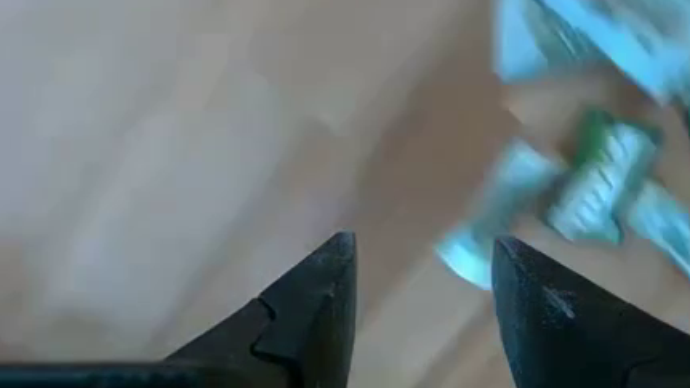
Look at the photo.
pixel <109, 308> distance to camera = 9.0 inches
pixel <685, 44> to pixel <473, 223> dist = 3.8 inches
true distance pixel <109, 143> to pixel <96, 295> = 2.6 inches
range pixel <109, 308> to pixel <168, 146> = 2.9 inches
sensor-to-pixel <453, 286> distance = 8.3 inches
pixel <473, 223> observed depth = 8.1 inches
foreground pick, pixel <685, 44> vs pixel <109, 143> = pixel <685, 44>
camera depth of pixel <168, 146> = 8.3 inches
